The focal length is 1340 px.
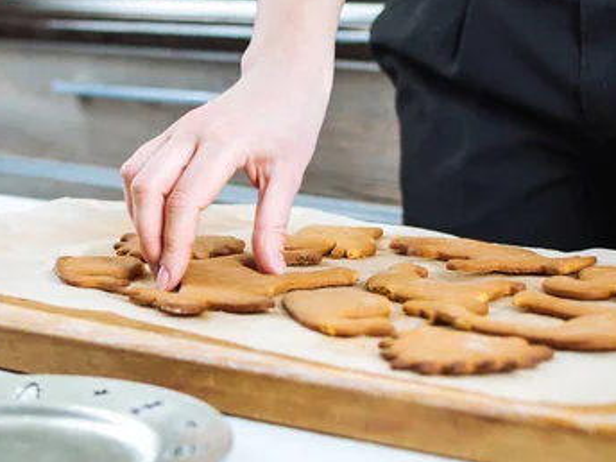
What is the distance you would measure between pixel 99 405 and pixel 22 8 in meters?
1.83

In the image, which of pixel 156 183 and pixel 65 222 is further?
pixel 65 222

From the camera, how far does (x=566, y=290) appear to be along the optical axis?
870 millimetres

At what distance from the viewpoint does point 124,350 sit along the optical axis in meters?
0.76

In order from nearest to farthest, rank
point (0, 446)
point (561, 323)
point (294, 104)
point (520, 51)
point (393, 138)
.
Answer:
point (0, 446) → point (561, 323) → point (294, 104) → point (520, 51) → point (393, 138)

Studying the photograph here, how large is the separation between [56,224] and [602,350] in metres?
0.51

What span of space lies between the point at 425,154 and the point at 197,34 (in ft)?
2.91

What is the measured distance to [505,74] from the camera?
125 cm

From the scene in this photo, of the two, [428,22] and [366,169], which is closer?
[428,22]

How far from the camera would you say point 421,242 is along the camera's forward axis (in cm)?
103

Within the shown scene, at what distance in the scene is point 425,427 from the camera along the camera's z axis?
666 millimetres

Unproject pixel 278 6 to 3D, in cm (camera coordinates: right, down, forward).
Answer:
(-2, -18, 110)

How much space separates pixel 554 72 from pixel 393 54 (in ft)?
0.60

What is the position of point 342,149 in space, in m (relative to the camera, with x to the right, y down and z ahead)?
(0.05, -0.12, 2.05)

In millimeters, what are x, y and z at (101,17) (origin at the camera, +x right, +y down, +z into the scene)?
(-349, -362, 2253)

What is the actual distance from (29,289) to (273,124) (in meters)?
0.23

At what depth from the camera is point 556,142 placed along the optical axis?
4.14 feet

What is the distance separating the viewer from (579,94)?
122 centimetres

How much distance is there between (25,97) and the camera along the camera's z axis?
2397mm

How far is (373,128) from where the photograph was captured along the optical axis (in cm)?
202

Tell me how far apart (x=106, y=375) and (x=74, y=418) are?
13cm

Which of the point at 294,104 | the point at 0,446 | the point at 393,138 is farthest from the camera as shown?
the point at 393,138

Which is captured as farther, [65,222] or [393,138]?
[393,138]
